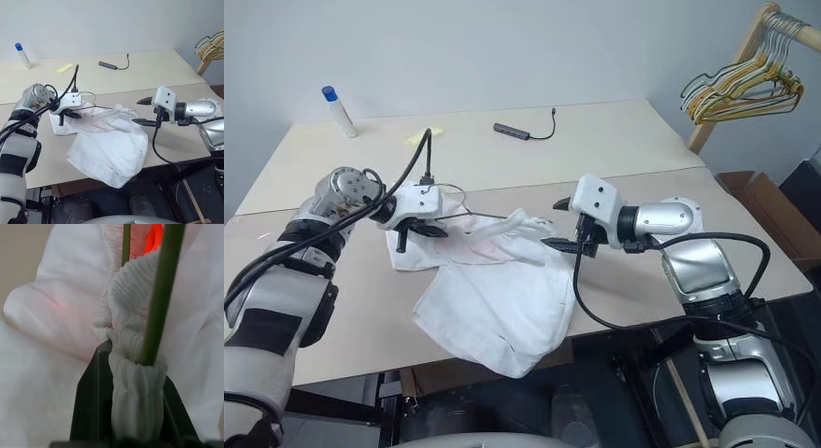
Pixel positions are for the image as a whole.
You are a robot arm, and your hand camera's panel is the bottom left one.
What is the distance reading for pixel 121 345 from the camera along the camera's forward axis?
0.226 feet

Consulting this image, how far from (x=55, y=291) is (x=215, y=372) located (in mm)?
141

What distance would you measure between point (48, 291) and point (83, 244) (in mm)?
48

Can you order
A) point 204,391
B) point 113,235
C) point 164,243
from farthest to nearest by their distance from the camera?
point 204,391 > point 113,235 > point 164,243

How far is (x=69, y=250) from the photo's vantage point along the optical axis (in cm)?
15.4

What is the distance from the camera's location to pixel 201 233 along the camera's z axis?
133 millimetres

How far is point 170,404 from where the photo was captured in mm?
63

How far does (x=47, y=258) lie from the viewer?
0.16 meters

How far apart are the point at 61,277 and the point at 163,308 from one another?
11.4 centimetres

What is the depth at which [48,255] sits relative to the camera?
0.16 m

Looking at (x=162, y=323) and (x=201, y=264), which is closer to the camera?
(x=162, y=323)

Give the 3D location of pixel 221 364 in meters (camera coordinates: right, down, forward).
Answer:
(0.084, 0.022, 0.145)

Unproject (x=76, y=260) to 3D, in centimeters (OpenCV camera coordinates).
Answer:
(-3.0, -6.3, 15.2)

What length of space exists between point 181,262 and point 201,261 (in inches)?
0.67

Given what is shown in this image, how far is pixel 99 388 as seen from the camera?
62 millimetres

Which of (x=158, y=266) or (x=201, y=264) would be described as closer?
(x=158, y=266)

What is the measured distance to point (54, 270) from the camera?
0.16 metres

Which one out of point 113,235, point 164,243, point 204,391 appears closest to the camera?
point 164,243

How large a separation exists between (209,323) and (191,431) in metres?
0.11

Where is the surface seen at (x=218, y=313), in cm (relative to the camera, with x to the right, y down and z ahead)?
(8.1, -1.7, 14.4)

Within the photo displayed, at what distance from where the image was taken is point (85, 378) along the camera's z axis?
0.07 m

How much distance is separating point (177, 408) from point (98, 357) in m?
0.03
